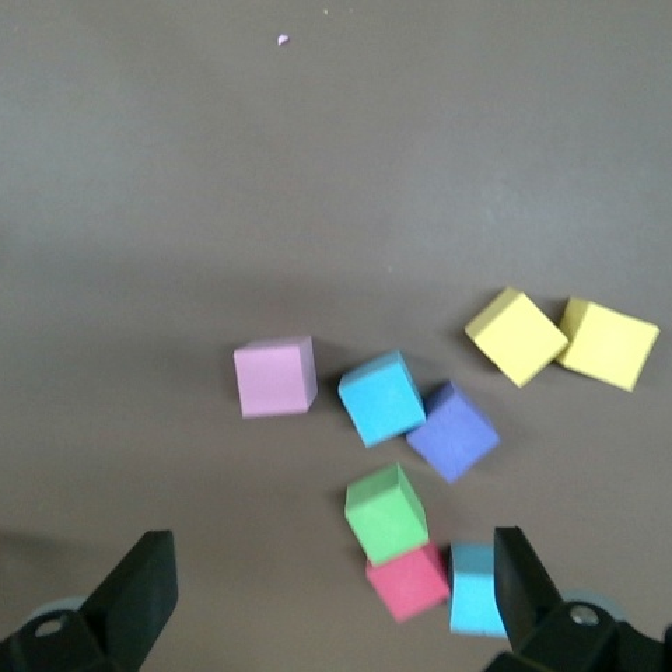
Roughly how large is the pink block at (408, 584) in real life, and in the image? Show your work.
Actual size ≈ 6.7 cm
Edges: (379, 594), (445, 572)
Size in pixels = √((445 - 379)² + (594 - 572)²) = 70 px
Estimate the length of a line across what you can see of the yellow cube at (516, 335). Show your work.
Actual size ≈ 5.7 cm
Edges: (492, 359), (540, 313)
Size in pixels = √((540 - 492)² + (359 - 313)²) = 66 px
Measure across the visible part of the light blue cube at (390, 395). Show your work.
Actual size ≈ 6.3 cm
Edges: (349, 413), (413, 385)
Size in pixels = √((413 - 349)² + (413 - 385)²) = 70 px
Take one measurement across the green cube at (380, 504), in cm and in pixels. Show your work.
Actual size ≈ 8.1 cm
Edges: (366, 476), (404, 552)
Size in pixels = √((404 - 366)² + (552 - 476)²) = 85 px
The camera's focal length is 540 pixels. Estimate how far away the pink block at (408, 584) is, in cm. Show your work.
Depth = focal length × actual size / size in pixels = 540 × 6.7 / 70 = 51.7 cm
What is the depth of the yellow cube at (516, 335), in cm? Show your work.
Depth = focal length × actual size / size in pixels = 540 × 5.7 / 66 = 46.6 cm
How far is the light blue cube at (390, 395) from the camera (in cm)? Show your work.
Depth = focal length × actual size / size in pixels = 540 × 6.3 / 70 = 48.6 cm
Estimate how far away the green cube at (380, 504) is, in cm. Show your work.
Depth = focal length × actual size / size in pixels = 540 × 8.1 / 85 = 51.5 cm
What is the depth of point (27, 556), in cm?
59.1
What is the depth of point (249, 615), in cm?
59.0
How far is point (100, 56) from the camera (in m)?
0.506
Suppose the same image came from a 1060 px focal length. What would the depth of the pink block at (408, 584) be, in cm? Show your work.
Depth = focal length × actual size / size in pixels = 1060 × 6.7 / 70 = 101.5 cm
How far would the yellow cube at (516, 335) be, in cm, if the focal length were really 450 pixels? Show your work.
Depth = focal length × actual size / size in pixels = 450 × 5.7 / 66 = 38.9 cm
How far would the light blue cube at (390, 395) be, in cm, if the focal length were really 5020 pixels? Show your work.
Depth = focal length × actual size / size in pixels = 5020 × 6.3 / 70 = 451.8 cm
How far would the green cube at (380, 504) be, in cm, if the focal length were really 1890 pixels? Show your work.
Depth = focal length × actual size / size in pixels = 1890 × 8.1 / 85 = 180.1 cm
